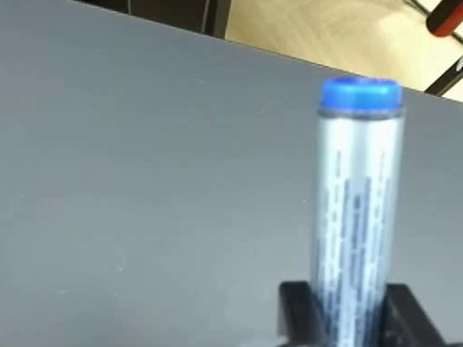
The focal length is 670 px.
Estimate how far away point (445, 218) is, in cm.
42.0
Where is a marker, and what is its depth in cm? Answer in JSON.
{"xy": [360, 110], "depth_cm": 14.1}
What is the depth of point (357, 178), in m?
0.147
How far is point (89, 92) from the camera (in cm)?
40.5
